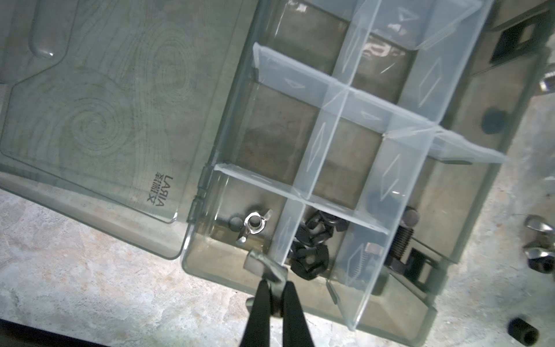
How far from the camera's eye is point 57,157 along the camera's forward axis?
17.0 centimetres

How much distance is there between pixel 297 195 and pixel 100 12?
0.215 metres

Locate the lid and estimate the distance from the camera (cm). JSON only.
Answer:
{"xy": [90, 104], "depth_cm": 16.8}

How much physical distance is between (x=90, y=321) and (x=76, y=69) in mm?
217

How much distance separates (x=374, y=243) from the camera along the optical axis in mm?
144

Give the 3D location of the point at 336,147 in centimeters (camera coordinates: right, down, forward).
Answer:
(5.8, -2.6, 18.1)

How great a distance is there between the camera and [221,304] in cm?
19.3

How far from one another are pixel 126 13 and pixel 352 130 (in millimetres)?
215

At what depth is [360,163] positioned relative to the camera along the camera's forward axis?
183 millimetres

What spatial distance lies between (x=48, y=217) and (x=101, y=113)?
10.3 centimetres

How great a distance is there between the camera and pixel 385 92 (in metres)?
0.177

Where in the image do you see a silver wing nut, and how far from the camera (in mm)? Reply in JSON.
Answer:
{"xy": [259, 266], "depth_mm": 97}

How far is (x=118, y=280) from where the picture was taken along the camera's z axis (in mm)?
186

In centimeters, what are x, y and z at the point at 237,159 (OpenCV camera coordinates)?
(-3.3, -1.5, 17.6)

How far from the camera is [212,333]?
196mm

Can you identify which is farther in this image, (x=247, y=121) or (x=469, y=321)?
(x=469, y=321)

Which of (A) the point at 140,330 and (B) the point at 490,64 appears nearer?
(B) the point at 490,64

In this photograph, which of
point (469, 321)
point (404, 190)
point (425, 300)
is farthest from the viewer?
point (469, 321)

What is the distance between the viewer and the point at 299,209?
0.132 m
